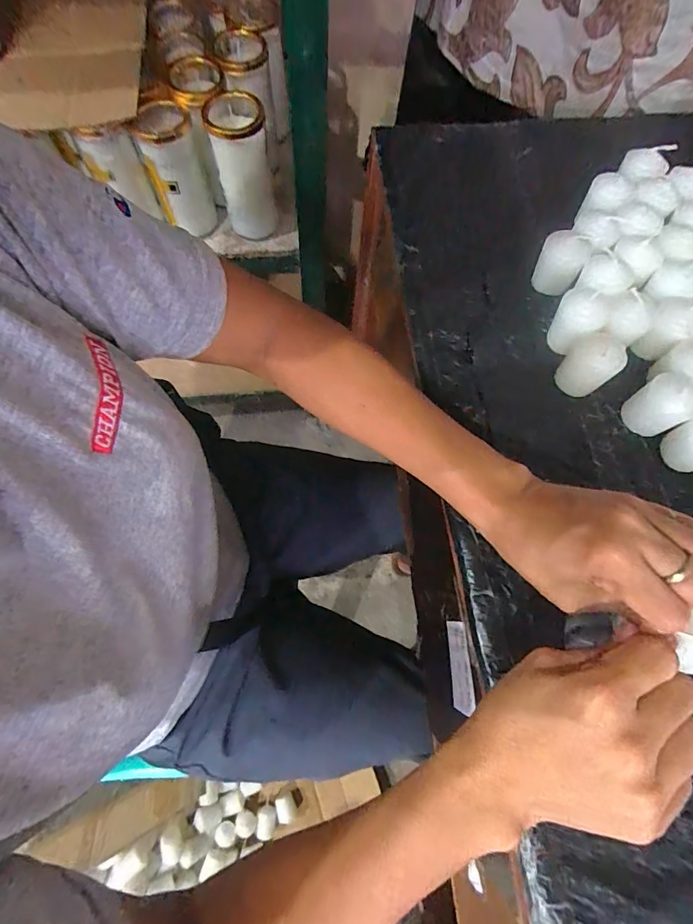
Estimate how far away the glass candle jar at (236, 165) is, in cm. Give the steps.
Opposite edges: (227, 90), (265, 239)
Physical size ≈ 19.8 cm
Apparent size = √((265 - 227)² + (239 - 90)²) = 154 px
Focal length ≈ 430 px
Depth = focal length · physical size / apparent size = 430 · 19.8 / 154 = 55.3 cm
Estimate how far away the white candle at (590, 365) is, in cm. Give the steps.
Opposite edges: (558, 388), (620, 341)
Physical size ≈ 6.1 cm
Apparent size = √((620 - 558)² + (388 - 341)²) = 78 px
Depth = focal length · physical size / apparent size = 430 · 6.1 / 78 = 33.6 cm
